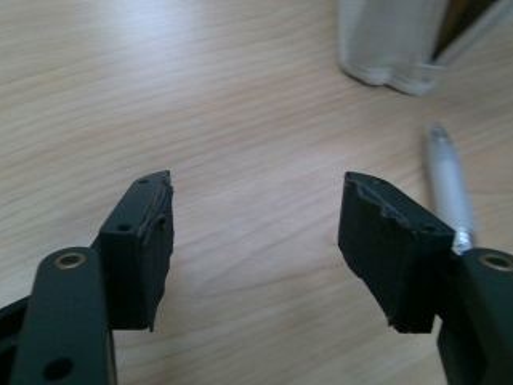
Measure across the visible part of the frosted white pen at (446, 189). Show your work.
Real size ≈ 1.1 cm
Endpoints: (434, 192), (464, 185)
Apparent size = √((464 − 434)² + (192 − 185)²) = 31 px
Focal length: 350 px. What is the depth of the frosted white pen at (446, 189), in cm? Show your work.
Distance from the camera = focal length × real size ÷ apparent size = 350 × 1.1 ÷ 31 = 12.4 cm
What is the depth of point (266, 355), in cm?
10.8
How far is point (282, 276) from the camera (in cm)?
12.1
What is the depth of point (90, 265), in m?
0.064
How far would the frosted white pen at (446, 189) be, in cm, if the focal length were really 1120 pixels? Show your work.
Distance from the camera = focal length × real size ÷ apparent size = 1120 × 1.1 ÷ 31 = 39.7 cm
